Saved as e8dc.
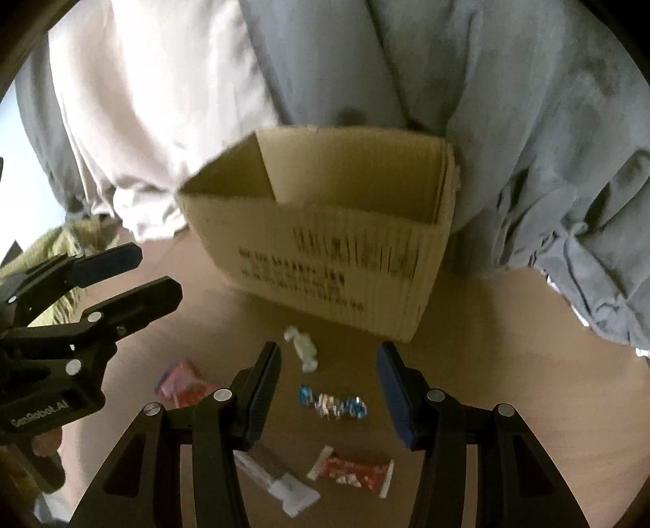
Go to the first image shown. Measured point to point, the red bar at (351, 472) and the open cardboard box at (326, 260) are 0.17 metres apart.
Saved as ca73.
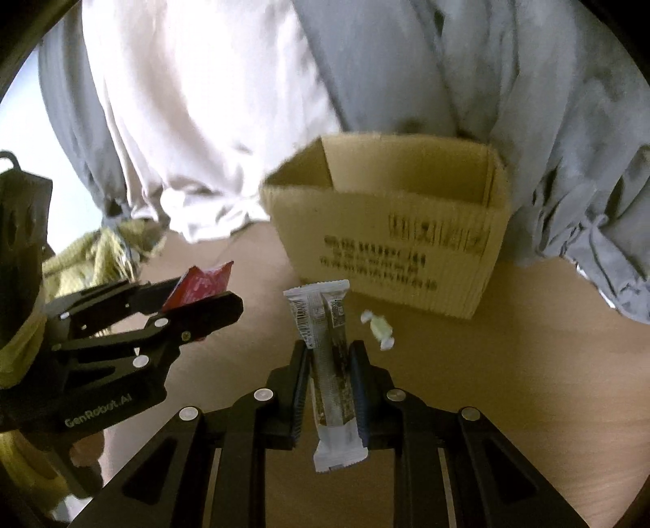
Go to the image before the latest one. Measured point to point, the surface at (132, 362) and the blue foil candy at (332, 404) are 0.27 metres apart.
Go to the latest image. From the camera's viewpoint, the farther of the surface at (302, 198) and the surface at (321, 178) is the surface at (321, 178).
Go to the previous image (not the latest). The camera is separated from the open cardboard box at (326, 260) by 0.17 metres.
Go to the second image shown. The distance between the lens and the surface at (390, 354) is 0.25 metres.
